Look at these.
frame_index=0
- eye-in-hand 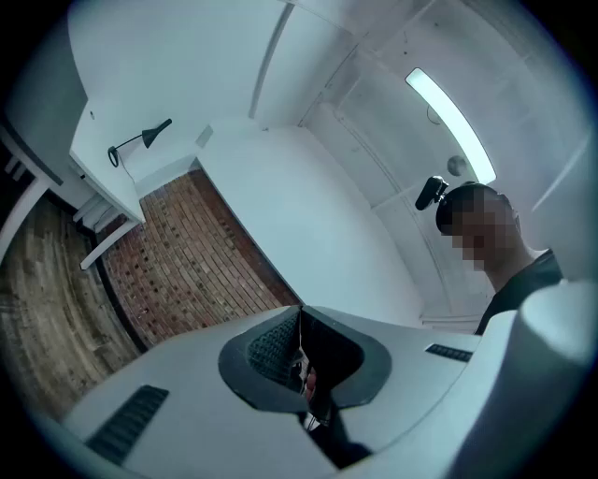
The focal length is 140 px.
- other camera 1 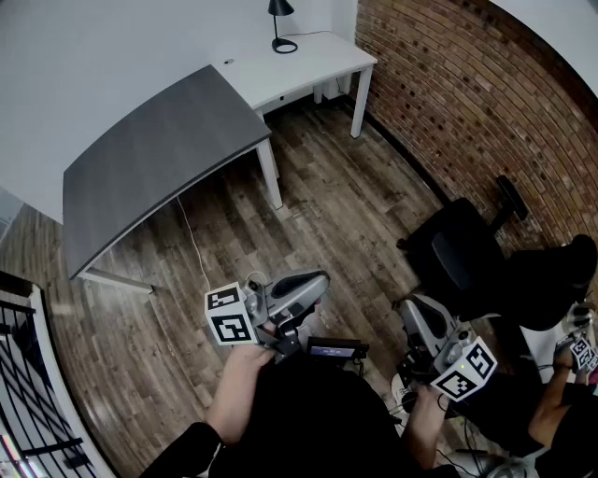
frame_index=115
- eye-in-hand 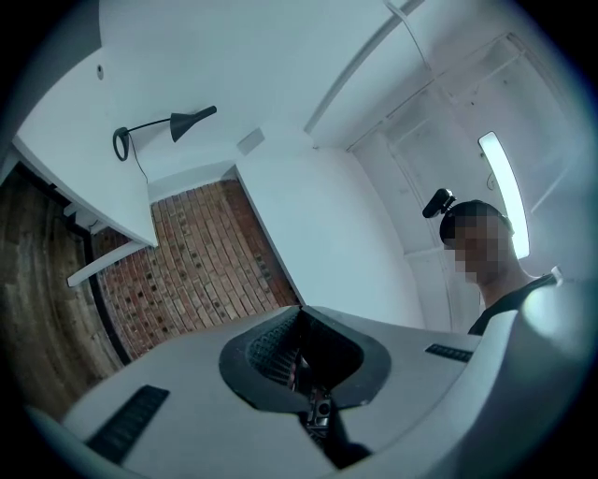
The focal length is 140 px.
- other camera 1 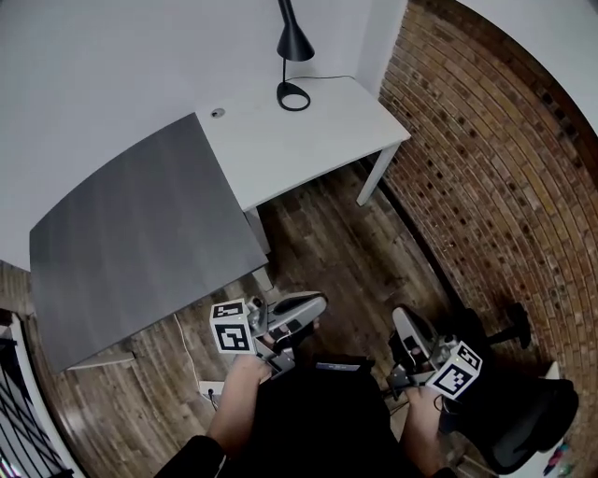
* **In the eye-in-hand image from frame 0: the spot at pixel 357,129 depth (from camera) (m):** 1.5
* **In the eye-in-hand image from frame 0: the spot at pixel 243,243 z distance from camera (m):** 1.2
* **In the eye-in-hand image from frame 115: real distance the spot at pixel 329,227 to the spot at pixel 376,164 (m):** 1.2
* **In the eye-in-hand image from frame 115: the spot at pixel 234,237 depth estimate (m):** 0.9
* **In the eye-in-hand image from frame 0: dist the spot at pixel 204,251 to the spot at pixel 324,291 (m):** 1.1
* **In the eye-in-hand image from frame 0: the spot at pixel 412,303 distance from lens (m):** 1.8
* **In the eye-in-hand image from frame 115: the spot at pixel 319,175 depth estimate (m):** 1.3
